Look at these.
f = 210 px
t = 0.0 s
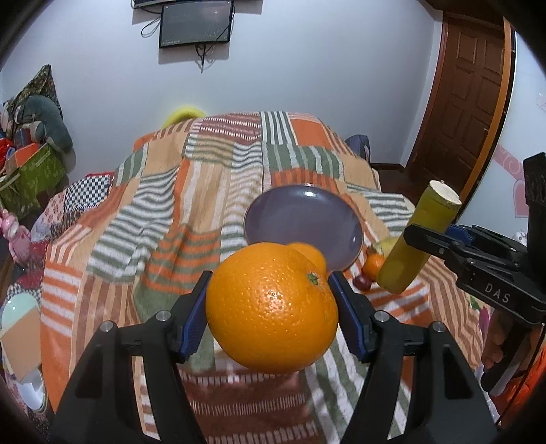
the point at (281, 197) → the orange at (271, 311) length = 31.7 cm
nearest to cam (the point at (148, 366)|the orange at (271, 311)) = the point at (148, 366)
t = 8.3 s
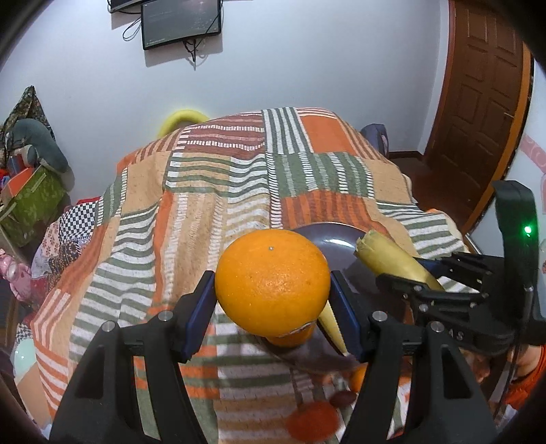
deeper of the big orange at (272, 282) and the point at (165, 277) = the point at (165, 277)
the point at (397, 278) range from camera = 15.5 cm
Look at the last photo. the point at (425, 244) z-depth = 27.4 cm
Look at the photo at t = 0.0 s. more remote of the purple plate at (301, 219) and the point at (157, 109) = the point at (157, 109)
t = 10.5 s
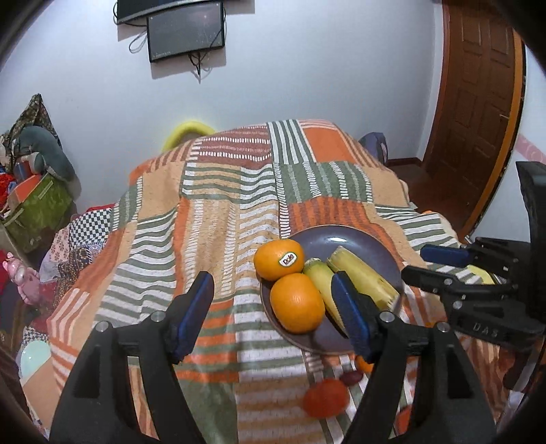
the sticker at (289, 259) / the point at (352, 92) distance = 143.7 cm
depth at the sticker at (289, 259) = 23.2 cm
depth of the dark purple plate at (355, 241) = 29.9 cm
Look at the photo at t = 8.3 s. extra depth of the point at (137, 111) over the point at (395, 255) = 69.4 cm
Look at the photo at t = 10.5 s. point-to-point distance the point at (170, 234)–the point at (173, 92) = 99.5 cm
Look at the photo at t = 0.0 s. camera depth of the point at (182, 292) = 24.3 cm
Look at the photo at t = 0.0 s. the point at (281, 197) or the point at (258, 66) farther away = the point at (258, 66)
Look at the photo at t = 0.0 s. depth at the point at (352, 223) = 33.9 cm
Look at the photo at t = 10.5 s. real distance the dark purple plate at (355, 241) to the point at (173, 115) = 115.5 cm
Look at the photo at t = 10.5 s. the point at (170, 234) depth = 32.3 cm
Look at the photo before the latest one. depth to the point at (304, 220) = 31.1 cm
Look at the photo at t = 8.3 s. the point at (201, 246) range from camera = 28.3 cm
